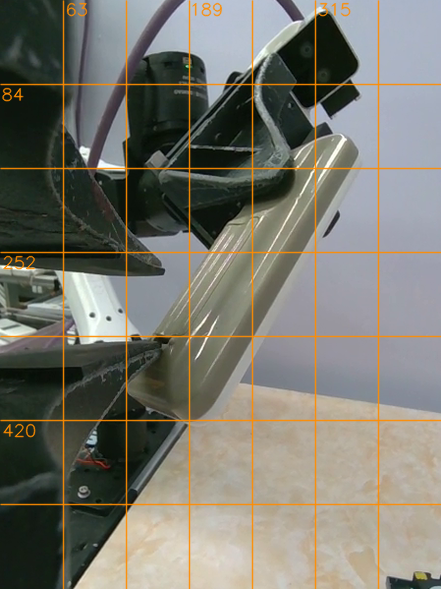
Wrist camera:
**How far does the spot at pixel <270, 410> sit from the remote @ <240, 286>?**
I get 541mm.

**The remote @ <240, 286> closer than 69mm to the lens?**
No.

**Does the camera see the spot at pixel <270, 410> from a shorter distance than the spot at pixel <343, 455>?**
No.

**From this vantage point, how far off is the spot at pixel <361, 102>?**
637mm.

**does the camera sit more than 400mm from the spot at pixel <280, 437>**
Yes.

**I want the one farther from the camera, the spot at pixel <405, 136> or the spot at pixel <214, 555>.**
The more distant is the spot at pixel <405, 136>.

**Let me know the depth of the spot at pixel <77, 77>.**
I'd estimate 756mm.

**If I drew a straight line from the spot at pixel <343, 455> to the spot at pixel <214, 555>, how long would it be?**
Straight line: 230mm.

